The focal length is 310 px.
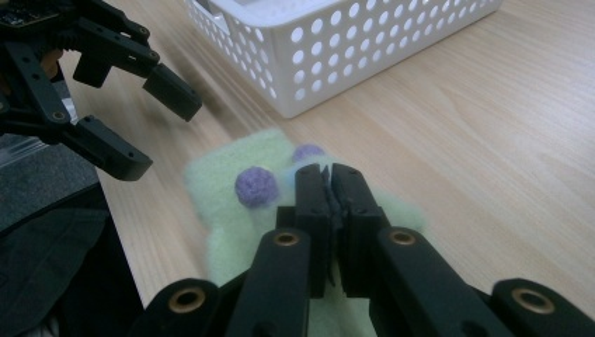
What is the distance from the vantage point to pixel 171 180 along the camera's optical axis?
0.213 metres

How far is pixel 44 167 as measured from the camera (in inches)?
44.47

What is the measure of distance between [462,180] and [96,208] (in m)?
0.333

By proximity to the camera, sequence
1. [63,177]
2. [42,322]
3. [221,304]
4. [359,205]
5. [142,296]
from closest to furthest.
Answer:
[221,304], [359,205], [142,296], [42,322], [63,177]

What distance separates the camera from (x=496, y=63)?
261mm

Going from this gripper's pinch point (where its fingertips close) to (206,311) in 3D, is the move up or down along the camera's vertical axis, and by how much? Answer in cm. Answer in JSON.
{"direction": "down", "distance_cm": 1.8}

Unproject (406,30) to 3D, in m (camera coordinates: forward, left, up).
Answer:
(0.240, -0.087, 0.109)

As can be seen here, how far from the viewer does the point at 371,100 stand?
0.245 metres

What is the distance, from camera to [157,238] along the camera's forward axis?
0.616 ft

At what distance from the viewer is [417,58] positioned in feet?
0.896

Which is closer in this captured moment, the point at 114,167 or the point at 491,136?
the point at 114,167

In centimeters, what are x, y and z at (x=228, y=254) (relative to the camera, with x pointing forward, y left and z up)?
(16.7, 3.8, -4.7)

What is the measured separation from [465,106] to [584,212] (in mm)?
101

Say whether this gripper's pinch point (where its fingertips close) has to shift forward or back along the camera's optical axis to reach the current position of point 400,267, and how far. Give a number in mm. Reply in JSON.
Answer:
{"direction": "back", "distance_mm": 52}

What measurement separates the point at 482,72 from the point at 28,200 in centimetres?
135.5

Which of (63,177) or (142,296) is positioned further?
(63,177)

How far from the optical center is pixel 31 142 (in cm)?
121.6

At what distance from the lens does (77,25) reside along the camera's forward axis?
18.3 centimetres

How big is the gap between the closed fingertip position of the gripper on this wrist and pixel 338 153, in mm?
108

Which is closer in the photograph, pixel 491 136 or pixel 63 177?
pixel 491 136

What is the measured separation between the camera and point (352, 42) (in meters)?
0.215

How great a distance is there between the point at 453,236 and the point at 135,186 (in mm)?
209

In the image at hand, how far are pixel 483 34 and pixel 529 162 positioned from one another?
0.503 ft

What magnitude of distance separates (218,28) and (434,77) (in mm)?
184

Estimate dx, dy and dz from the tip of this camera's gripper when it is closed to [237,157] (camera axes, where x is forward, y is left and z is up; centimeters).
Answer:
(10.0, 5.0, 1.4)

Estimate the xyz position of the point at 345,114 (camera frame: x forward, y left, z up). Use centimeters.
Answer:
(23.8, -3.8, 4.2)

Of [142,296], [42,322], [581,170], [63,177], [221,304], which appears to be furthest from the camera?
[63,177]
